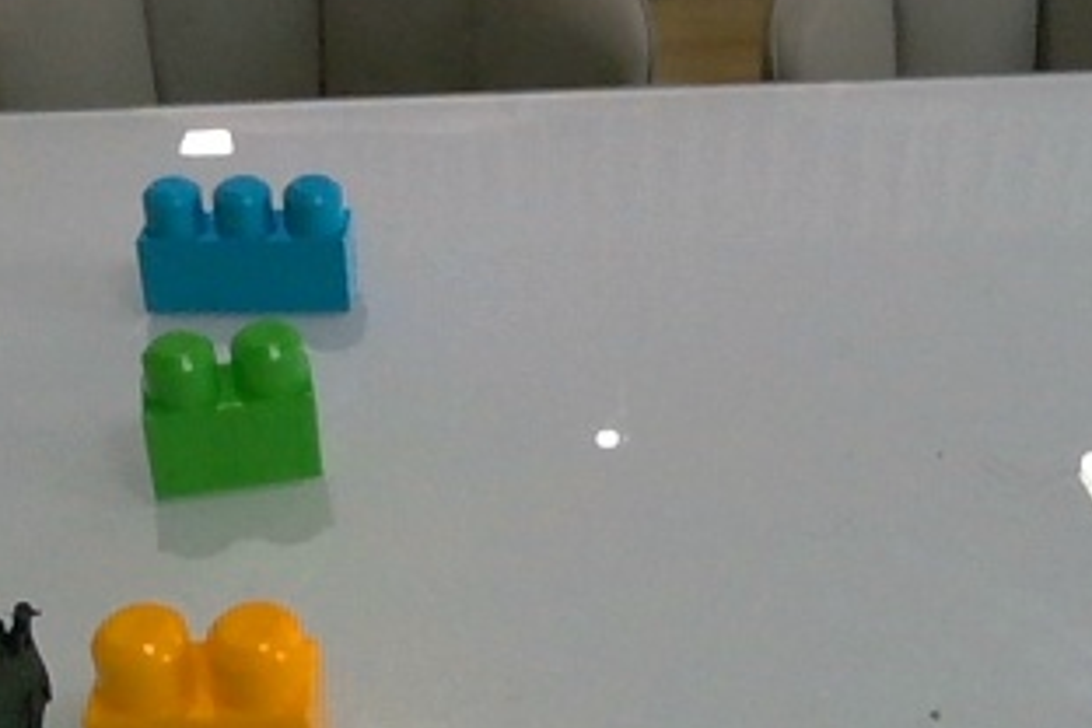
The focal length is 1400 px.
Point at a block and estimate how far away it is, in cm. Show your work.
Location: (201, 726)
Endpoints: (85, 708), (323, 708)
Apparent size = 323 - 85 = 238 px
Physical size ≈ 6.5 cm
Distance = focal length × physical size / apparent size = 1400 × 6.5 / 238 = 38.2 cm
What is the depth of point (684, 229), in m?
0.713
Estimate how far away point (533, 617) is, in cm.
46.7
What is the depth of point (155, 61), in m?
1.004
